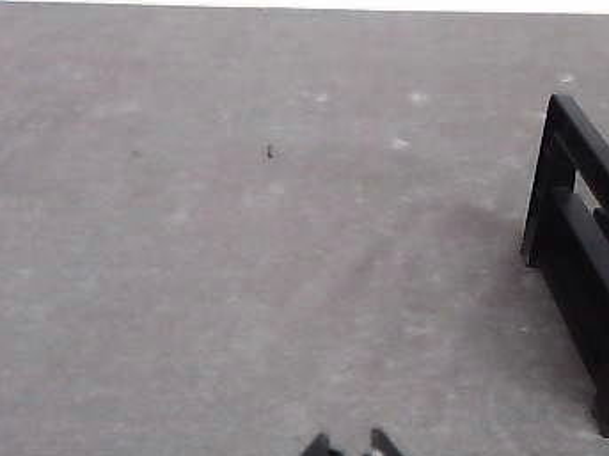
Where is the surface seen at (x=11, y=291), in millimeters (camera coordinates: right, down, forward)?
(-124, 27, 350)

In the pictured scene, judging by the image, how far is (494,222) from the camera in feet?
1.302

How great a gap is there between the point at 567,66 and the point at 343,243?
0.294m

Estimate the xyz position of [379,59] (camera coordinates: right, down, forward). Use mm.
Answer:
(55, -123, 593)

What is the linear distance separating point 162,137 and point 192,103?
52 mm

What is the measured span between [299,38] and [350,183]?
241mm

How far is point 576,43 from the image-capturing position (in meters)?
0.626

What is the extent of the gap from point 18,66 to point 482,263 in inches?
14.78

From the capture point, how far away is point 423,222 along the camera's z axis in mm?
397

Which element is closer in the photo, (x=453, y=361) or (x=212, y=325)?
(x=453, y=361)

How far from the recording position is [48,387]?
0.298 m

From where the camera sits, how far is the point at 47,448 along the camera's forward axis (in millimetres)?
273

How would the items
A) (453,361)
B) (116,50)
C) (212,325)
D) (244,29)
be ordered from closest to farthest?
(453,361) < (212,325) < (116,50) < (244,29)

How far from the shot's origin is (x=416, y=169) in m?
0.445

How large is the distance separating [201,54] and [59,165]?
188 millimetres

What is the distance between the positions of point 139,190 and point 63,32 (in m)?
0.272

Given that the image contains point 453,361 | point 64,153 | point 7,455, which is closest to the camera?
point 7,455

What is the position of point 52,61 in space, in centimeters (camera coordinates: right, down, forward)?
(-17.7, -11.7, 58.8)

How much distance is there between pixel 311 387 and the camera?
296 mm

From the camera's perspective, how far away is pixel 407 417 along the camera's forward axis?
0.923 ft

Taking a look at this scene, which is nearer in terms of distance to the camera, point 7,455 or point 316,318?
point 7,455

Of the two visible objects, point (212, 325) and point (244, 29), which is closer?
point (212, 325)

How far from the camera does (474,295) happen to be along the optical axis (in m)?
0.345
